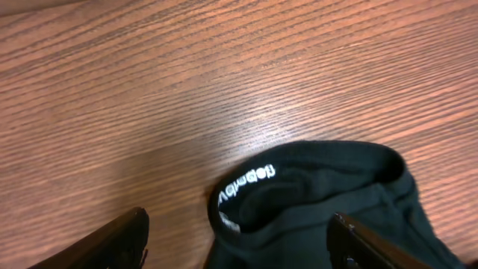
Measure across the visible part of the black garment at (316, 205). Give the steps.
Real span ~ 14.7 cm
Endpoints: (208, 205), (420, 205)
Apparent span = 420 - 208 = 212 px
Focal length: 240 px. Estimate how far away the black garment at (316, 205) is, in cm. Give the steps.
Depth = focal length * real span / apparent span = 240 * 14.7 / 212 = 16.6 cm
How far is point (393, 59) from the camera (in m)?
0.19
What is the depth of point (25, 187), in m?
0.16
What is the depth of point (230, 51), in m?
0.18
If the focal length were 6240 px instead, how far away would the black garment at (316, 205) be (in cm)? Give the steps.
Depth = focal length * real span / apparent span = 6240 * 14.7 / 212 = 432.7 cm
